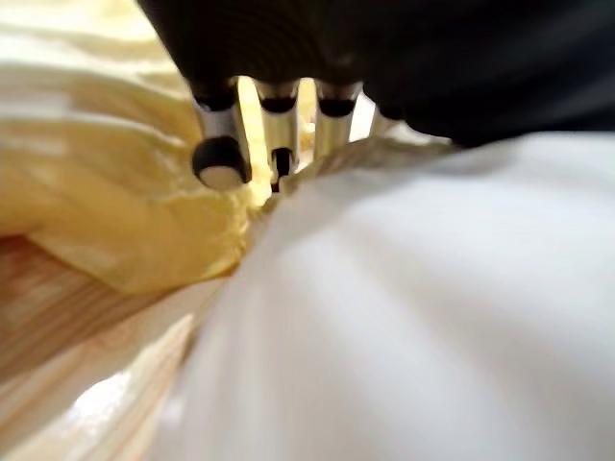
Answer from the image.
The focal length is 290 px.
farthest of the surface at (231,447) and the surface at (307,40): The surface at (231,447)
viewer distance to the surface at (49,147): 0.11 m
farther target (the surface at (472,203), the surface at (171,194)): The surface at (171,194)
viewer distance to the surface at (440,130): 0.08 m
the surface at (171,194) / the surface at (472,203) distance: 0.13 m
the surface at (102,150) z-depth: 0.12 m
